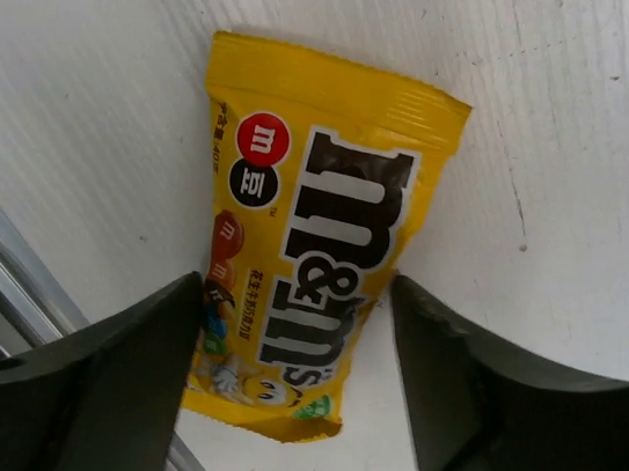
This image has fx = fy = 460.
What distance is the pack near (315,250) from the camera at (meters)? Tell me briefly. In this image, the depth of the pack near (315,250) is roughly 0.118 meters.
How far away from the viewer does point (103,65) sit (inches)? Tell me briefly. The distance from the camera to point (103,65) is 4.8 inches.
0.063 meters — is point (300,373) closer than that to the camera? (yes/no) no
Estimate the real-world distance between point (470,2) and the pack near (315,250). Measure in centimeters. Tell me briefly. From point (470,2) to the pack near (315,250) it is 7.1 centimeters.
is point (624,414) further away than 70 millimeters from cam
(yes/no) no
